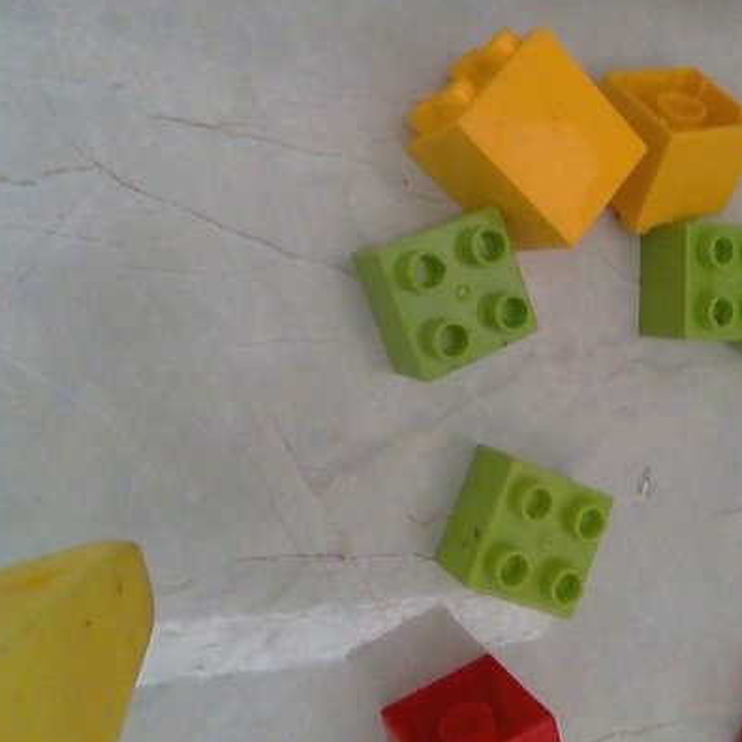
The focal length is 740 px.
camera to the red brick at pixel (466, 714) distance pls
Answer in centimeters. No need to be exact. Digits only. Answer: 17
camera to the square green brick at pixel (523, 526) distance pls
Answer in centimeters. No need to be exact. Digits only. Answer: 17
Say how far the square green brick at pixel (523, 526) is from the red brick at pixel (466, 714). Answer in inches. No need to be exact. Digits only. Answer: 2
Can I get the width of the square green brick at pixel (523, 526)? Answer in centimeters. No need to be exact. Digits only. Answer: 4
